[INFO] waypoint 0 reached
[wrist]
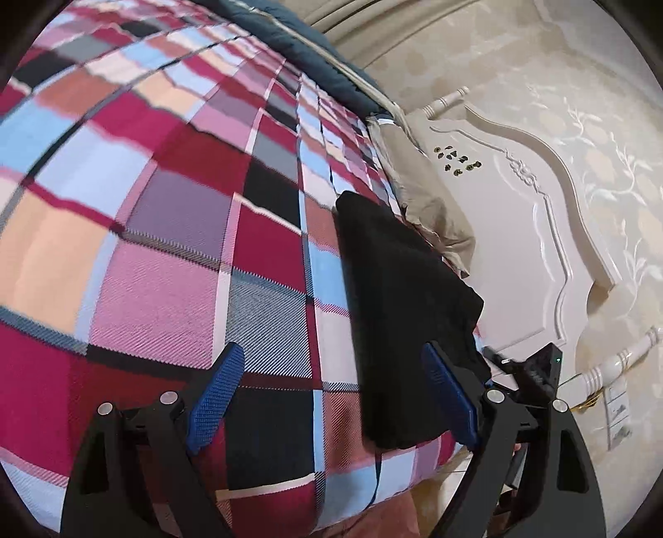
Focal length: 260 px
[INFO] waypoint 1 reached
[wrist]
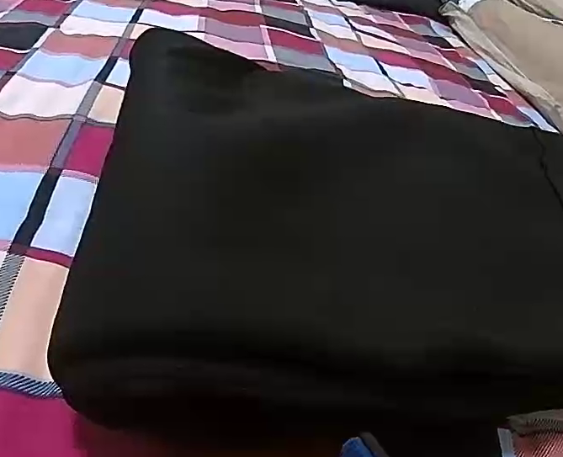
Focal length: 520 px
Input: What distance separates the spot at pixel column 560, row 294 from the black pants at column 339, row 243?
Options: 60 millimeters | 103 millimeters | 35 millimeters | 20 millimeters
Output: 103 millimeters
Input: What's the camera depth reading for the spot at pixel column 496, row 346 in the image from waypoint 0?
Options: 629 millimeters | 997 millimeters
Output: 629 millimeters
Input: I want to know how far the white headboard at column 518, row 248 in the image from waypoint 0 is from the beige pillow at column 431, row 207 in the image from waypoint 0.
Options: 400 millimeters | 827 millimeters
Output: 400 millimeters
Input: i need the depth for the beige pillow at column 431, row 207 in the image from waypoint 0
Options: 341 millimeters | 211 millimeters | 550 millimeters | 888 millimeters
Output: 550 millimeters
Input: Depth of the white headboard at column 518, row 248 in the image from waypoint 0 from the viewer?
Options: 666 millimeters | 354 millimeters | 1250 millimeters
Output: 666 millimeters
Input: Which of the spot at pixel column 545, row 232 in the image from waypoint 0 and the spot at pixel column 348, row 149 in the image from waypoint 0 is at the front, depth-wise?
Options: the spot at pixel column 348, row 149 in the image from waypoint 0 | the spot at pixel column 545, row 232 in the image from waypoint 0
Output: the spot at pixel column 348, row 149 in the image from waypoint 0
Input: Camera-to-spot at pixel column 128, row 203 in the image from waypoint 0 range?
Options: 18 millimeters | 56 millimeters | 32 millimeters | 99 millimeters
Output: 99 millimeters
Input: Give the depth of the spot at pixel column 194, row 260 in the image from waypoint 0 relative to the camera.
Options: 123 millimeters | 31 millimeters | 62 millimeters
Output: 123 millimeters
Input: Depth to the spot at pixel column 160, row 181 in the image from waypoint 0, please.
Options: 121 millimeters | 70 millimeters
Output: 121 millimeters
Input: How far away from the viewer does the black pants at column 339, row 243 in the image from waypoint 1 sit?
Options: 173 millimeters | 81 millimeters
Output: 173 millimeters
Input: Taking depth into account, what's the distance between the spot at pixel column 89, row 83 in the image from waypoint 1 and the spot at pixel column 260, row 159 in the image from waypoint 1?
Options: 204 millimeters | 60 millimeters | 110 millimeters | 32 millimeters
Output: 204 millimeters
